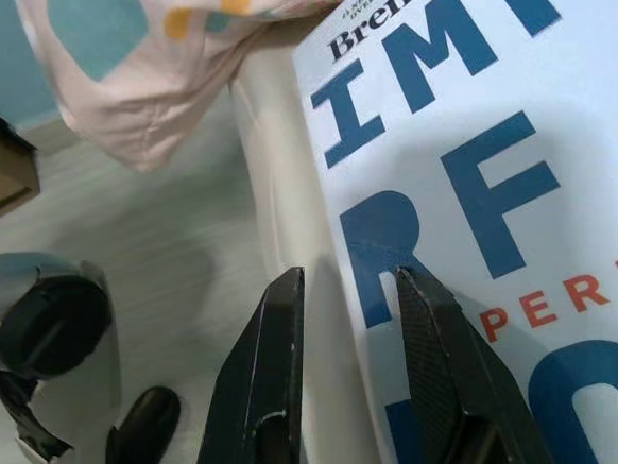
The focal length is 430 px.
Input: Which of point x=344, y=118 and point x=519, y=351 is the camera farther from?
A. point x=519, y=351
B. point x=344, y=118
Output: B
Input: Estimate the real-world distance between point x=28, y=223 and point x=519, y=351.
A. 202 cm
B. 300 cm
C. 91 cm
D. 135 cm
Output: C
Input: I'd like the distance from the camera to point x=273, y=413.
A. 10 cm
B. 7 cm
Output: B
Input: Point x=299, y=157 vs point x=381, y=420, which is nearer the lens?
A. point x=299, y=157
B. point x=381, y=420
Output: B
Input: Do you think point x=431, y=384 or point x=28, y=223 is closer to the camera?
A. point x=28, y=223
B. point x=431, y=384
Output: B
Input: Could you work out the distance between point x=299, y=157 and point x=431, y=384?
A. 5 cm
B. 2 cm
C. 11 cm
Output: C
Input: Work out how far point x=344, y=118 is from point x=273, y=413.
A. 24 cm
B. 12 cm
Output: B
